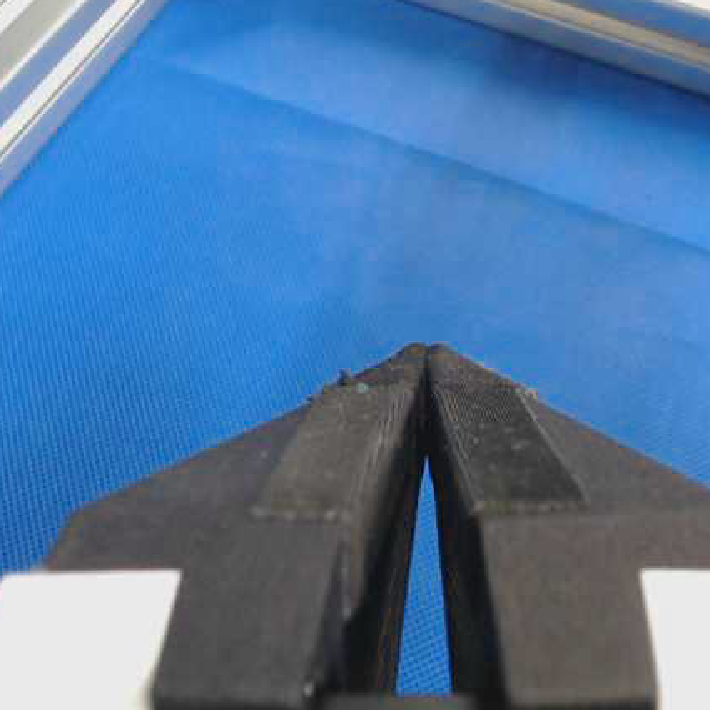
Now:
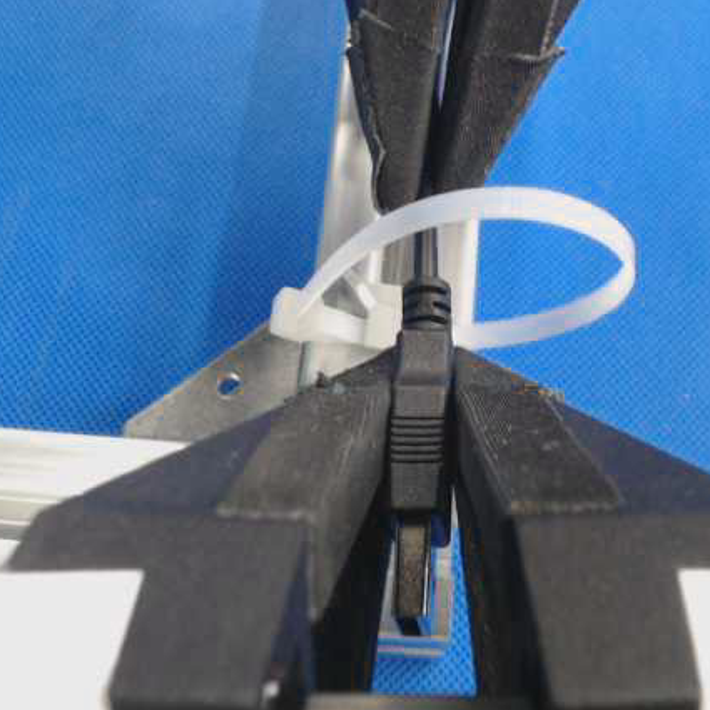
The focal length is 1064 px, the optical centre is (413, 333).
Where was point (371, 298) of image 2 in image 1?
out of view
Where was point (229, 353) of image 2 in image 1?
out of view
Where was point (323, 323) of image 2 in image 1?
out of view
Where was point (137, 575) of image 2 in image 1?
on the gripper
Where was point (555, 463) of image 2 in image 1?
on the gripper
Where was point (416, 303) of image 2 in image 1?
out of view
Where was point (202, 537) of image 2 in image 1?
on the gripper
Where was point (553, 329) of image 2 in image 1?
out of view
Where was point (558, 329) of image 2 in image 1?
out of view
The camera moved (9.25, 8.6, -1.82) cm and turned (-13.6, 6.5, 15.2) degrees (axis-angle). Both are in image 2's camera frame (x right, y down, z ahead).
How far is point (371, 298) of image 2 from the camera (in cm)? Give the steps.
Same point in image 1: out of view, so can't triangulate
Depth by eye ~ 18.4 cm
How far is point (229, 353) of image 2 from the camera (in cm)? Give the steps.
Same point in image 1: out of view, so can't triangulate
Depth by eye ~ 19.1 cm
